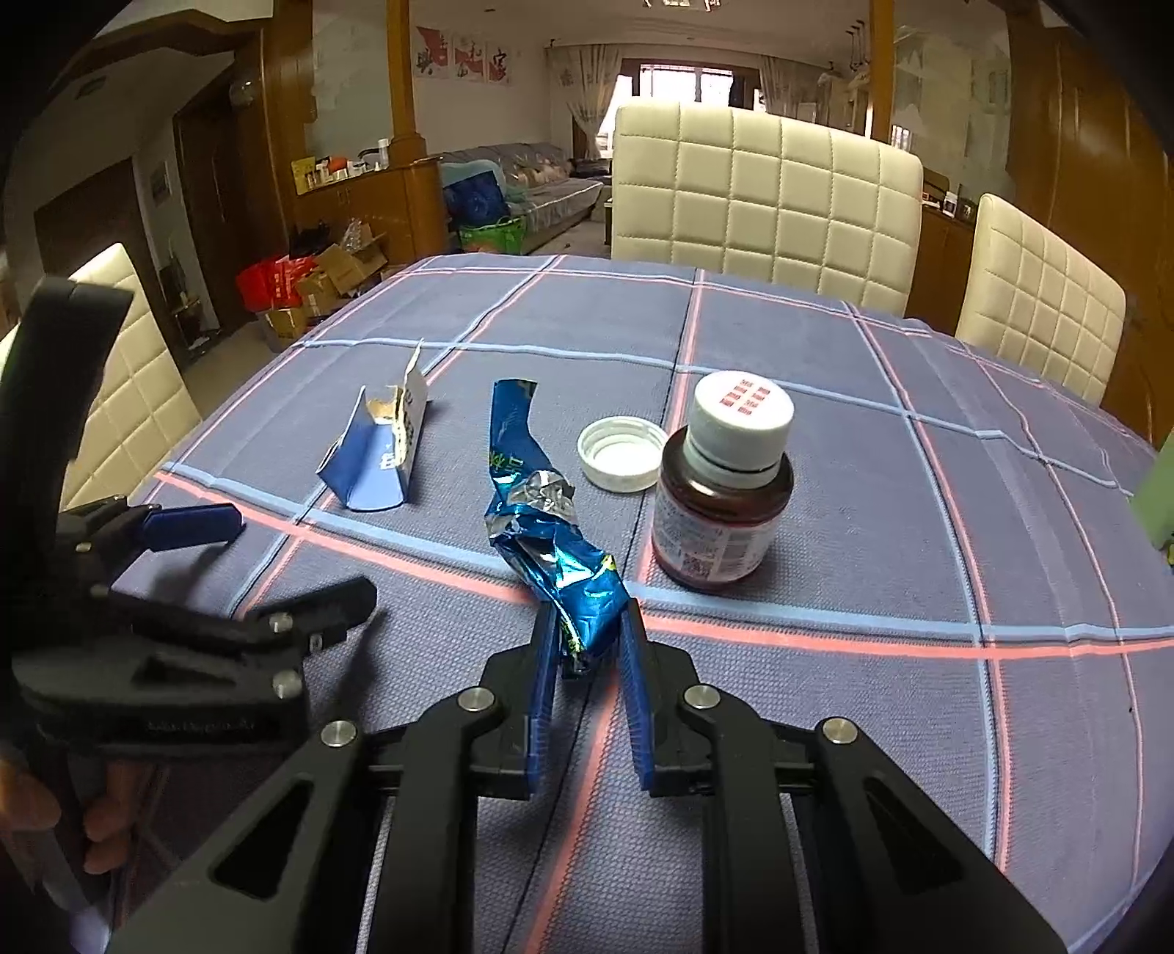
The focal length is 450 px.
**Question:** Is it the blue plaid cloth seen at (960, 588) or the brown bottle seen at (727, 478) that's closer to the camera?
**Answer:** The brown bottle.

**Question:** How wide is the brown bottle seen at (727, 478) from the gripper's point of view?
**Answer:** 4.1 centimeters.

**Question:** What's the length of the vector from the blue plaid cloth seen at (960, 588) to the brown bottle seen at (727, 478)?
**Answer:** 13.7 centimeters.

